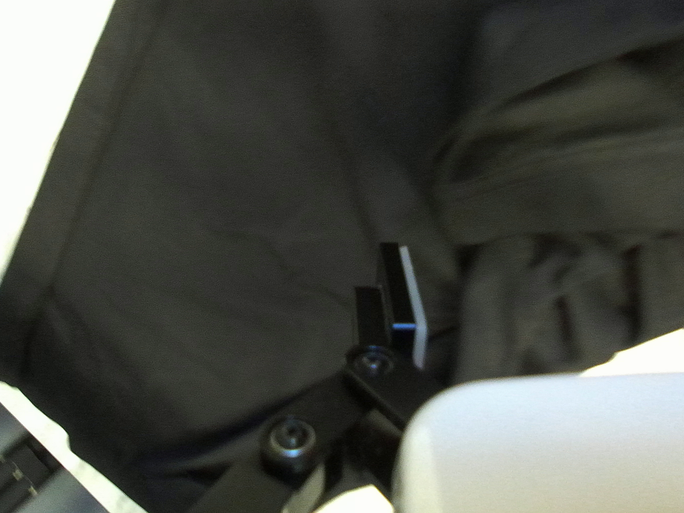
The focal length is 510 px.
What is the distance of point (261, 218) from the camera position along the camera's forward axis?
31.1cm

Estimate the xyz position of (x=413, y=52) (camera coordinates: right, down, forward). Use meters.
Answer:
(0.033, -0.094, 0.238)

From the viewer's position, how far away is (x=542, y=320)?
0.254 meters

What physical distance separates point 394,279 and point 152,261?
10.87 inches

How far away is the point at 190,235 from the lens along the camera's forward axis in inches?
13.22

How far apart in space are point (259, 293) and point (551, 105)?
0.205 m

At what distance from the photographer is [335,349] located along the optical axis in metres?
0.331

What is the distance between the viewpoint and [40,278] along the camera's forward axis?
40.4 cm

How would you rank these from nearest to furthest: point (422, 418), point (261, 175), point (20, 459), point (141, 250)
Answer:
1. point (422, 418)
2. point (261, 175)
3. point (141, 250)
4. point (20, 459)

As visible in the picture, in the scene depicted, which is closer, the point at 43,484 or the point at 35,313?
the point at 35,313

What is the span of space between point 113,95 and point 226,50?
8.6cm

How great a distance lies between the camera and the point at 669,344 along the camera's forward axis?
0.256 meters

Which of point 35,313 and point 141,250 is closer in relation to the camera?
point 141,250

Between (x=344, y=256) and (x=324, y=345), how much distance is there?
0.068 metres

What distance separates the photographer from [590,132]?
20.6 centimetres

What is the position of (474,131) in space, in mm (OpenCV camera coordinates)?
(55, -52, 218)

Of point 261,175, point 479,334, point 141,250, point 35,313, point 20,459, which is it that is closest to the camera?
point 479,334

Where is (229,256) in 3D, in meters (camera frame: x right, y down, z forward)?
(-0.073, 0.000, 0.332)

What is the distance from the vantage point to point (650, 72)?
0.642 ft

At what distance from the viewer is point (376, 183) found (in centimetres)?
27.1

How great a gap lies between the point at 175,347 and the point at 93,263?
8.7 cm

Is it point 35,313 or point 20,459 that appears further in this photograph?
point 20,459

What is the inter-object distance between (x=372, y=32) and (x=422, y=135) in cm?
5.3
